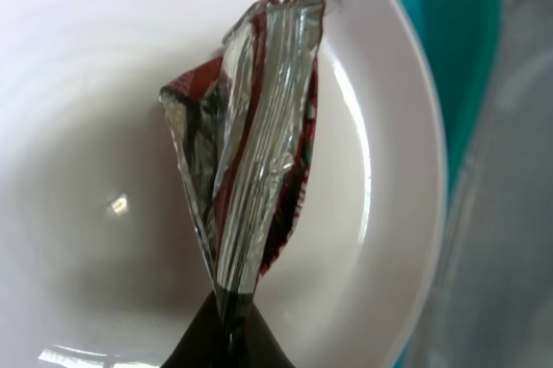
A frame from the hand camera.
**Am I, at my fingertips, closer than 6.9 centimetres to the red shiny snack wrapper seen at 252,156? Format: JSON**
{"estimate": true}

